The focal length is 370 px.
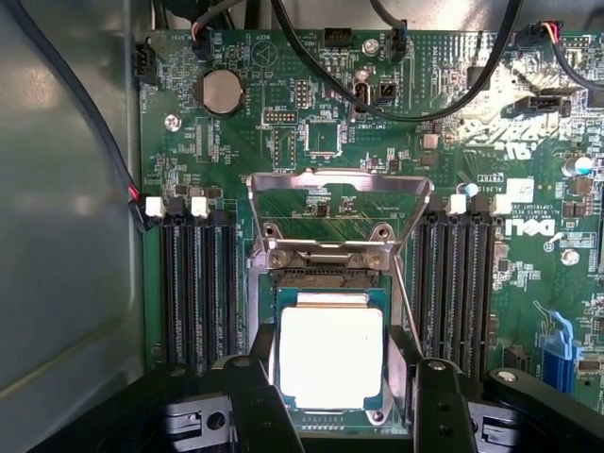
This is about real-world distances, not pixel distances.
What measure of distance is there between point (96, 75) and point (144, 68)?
0.088ft

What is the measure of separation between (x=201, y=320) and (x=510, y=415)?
5.48 inches

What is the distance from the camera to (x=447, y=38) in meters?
0.175

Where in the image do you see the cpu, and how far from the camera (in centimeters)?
(330, 353), 14.0 centimeters

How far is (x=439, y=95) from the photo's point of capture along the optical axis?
177mm

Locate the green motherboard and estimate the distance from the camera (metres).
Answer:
(377, 123), 0.179 metres

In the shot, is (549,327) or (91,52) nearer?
(91,52)

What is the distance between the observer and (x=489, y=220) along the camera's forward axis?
170 millimetres

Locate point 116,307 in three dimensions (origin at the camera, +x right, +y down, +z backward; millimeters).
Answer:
(-83, 34, -166)

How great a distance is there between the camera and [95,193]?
14.9 cm

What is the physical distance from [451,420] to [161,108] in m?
0.174

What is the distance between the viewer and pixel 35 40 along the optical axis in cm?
11.2

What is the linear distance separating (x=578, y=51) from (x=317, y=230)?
0.496 feet

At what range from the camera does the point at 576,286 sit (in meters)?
0.184

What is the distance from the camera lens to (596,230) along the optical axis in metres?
0.181

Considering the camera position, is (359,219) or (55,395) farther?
(359,219)

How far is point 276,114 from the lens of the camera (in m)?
0.179

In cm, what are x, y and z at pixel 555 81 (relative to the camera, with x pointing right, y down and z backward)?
(12.2, -7.1, -17.6)
